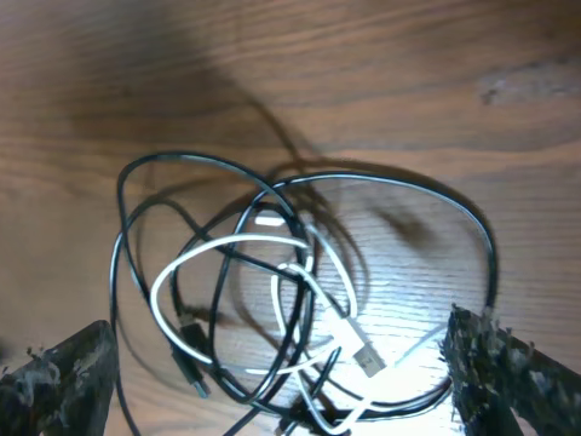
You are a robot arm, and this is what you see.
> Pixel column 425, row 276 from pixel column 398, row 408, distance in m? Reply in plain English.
Straight-line distance, pixel column 425, row 276 to pixel column 398, row 408: 0.084 metres.
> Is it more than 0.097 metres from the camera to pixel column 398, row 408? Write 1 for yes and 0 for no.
1
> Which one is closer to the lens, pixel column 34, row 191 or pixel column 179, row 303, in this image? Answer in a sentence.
Of pixel column 34, row 191 and pixel column 179, row 303, the lower depth value goes to pixel column 179, row 303.
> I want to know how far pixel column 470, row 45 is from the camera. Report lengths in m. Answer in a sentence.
In this image, the depth of pixel column 470, row 45 is roughly 0.193 metres.
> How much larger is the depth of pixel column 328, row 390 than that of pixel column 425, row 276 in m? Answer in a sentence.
The camera's distance to pixel column 328, row 390 is greater than its distance to pixel column 425, row 276 by 0.035 metres.
